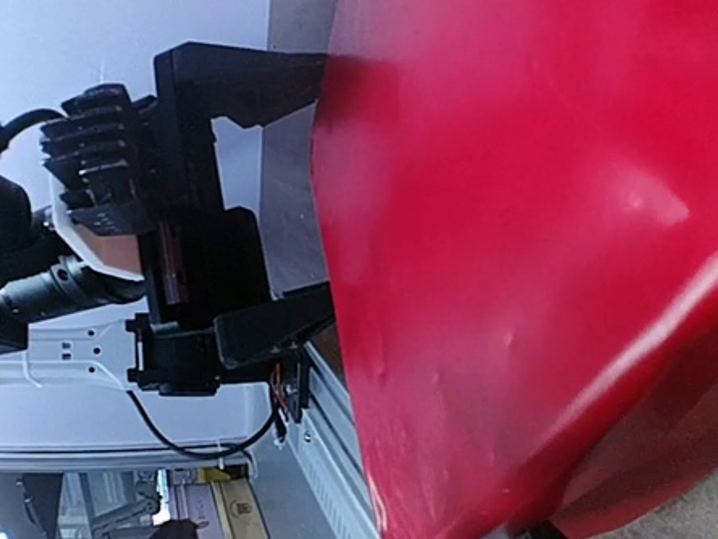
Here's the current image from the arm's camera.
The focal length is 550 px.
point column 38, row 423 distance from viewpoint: 0.684 metres
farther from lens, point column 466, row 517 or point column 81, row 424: point column 81, row 424
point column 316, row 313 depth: 0.206 metres
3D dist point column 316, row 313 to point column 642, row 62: 0.161 metres
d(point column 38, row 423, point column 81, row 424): 0.068 metres
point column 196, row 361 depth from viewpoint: 0.503 metres
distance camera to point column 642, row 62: 0.061 metres
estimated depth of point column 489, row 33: 0.095 metres
